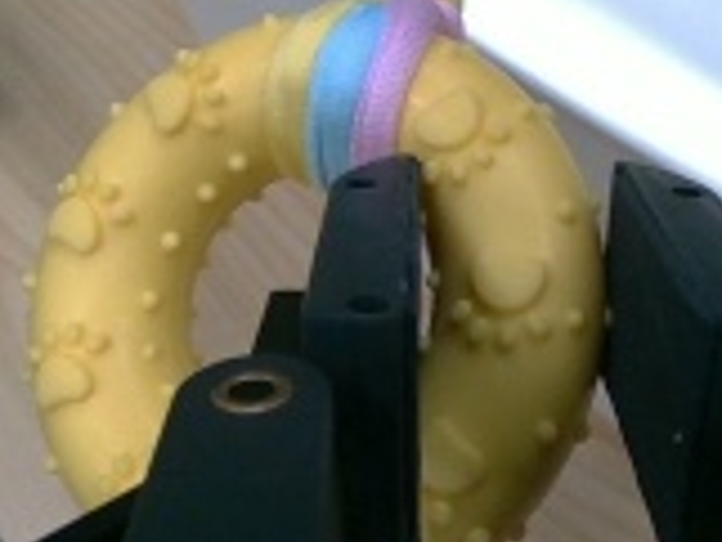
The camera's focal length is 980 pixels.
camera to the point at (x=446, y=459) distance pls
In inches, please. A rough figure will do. 4 inches.
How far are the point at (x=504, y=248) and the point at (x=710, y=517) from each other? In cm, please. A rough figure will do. 3 centimeters.
